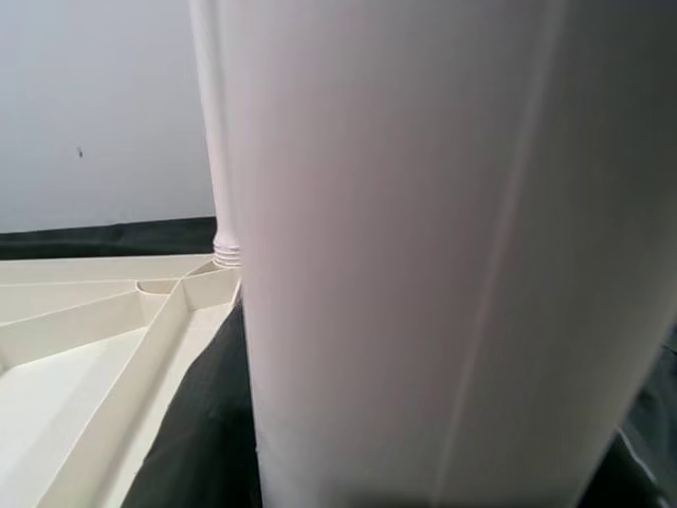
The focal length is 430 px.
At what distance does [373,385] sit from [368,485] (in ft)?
0.06

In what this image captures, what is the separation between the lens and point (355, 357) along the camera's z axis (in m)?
0.05

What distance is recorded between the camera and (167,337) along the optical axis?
30.7cm

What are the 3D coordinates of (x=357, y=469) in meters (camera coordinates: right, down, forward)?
(0.002, 0.031, 0.059)

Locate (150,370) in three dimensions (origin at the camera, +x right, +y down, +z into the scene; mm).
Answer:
(-123, 79, 274)

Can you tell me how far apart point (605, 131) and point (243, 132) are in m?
0.04

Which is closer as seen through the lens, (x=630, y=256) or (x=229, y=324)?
(x=630, y=256)

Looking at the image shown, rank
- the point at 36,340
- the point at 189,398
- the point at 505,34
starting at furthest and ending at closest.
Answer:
the point at 36,340, the point at 189,398, the point at 505,34

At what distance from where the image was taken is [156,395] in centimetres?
26.2

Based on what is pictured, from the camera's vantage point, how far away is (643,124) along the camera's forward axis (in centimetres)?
4.2

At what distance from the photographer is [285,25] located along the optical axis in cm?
4.3

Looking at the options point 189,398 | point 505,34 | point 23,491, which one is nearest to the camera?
point 505,34

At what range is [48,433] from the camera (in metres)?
0.24

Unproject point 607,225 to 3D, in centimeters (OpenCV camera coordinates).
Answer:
(2.8, -0.2, 4.5)

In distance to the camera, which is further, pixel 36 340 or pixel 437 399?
pixel 36 340

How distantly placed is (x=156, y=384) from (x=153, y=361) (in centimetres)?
1.7

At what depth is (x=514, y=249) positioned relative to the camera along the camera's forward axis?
4.6 centimetres

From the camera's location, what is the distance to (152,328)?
29.2 centimetres

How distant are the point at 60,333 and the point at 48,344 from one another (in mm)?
11

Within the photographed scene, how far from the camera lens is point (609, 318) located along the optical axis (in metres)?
0.05

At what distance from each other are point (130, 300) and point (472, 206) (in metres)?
0.38

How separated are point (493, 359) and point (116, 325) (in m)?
0.36

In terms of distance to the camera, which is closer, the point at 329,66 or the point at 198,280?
the point at 329,66
